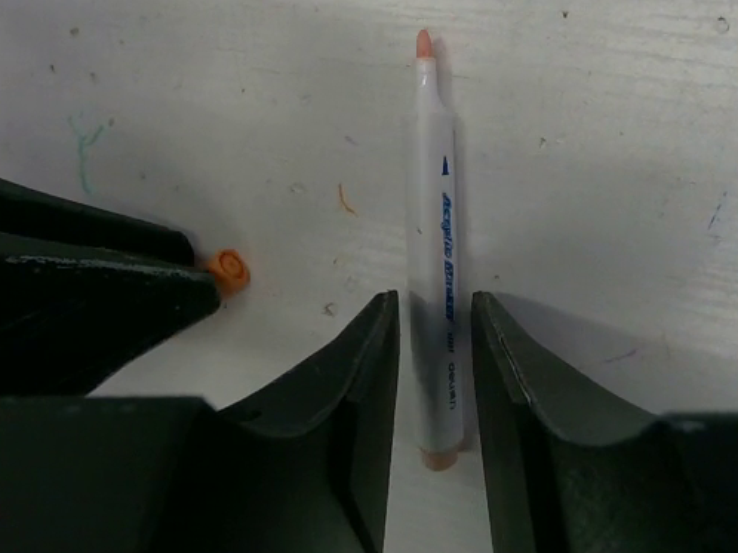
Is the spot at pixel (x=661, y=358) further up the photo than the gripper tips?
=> No.
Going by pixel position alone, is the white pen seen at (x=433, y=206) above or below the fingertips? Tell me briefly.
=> The white pen seen at (x=433, y=206) appears above the fingertips in the camera image.
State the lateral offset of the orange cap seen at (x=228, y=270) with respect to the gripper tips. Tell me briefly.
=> Just about 6.2 cm left.
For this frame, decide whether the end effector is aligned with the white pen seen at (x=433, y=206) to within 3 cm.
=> Yes.
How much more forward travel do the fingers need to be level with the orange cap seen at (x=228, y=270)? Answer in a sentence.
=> That'd be 1.7 cm.
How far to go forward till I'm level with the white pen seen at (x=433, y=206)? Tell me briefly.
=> The white pen seen at (x=433, y=206): 1.6 cm.
